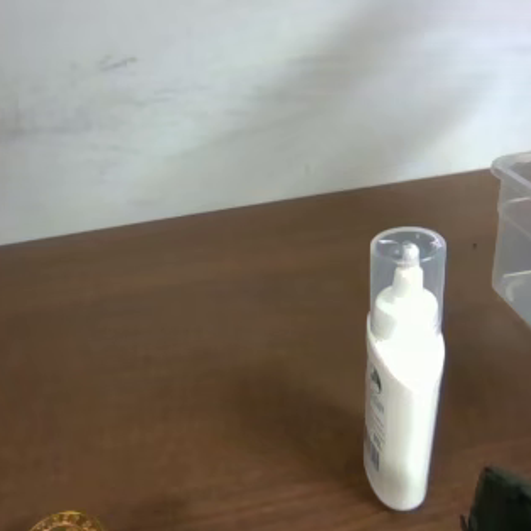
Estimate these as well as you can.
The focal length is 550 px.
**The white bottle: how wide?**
roughly 0.030 meters

